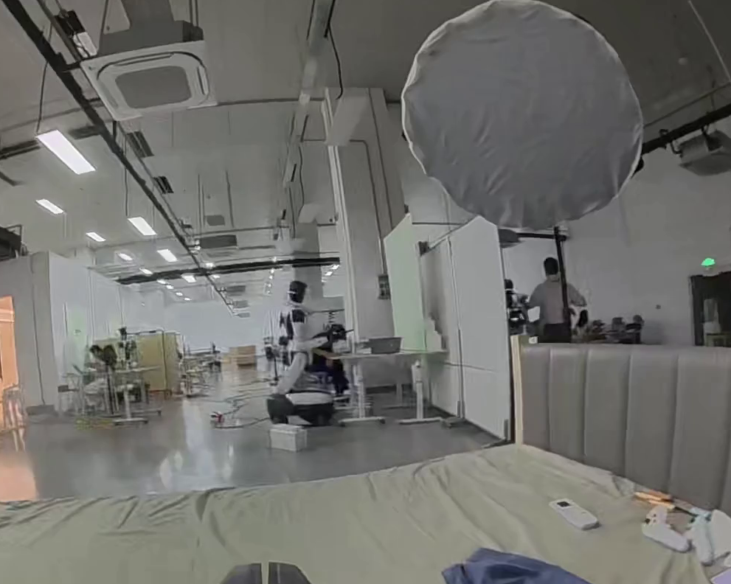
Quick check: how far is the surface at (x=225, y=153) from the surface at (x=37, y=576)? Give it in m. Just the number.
8.32

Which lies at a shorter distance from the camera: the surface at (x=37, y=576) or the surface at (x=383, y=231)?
surface at (x=37, y=576)

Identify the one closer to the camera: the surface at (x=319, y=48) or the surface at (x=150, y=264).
surface at (x=319, y=48)

